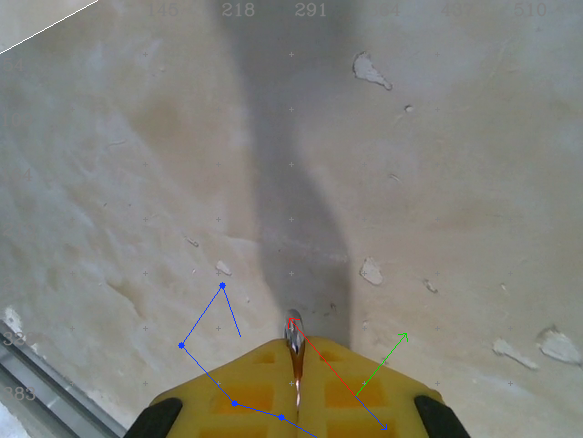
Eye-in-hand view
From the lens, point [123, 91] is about 13.5 cm away.
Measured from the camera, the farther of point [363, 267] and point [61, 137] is point [61, 137].
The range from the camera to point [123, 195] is 14.8 cm.
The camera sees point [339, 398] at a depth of 7.2 cm.
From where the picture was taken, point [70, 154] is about 16.0 cm away.
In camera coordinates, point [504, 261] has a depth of 8.5 cm.
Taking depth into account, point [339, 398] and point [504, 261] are 5.1 cm apart.
